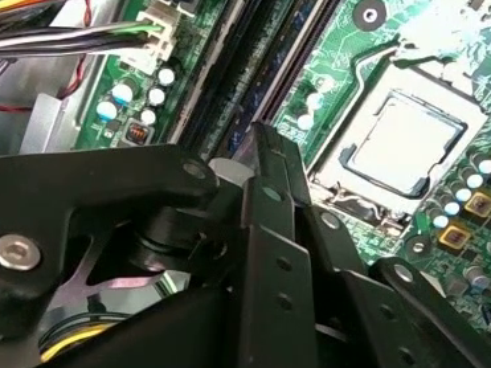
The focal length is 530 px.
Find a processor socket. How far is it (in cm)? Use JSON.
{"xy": [404, 137], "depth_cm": 20.5}
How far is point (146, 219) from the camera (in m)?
0.11
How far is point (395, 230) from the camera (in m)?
0.23
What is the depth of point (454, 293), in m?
0.24
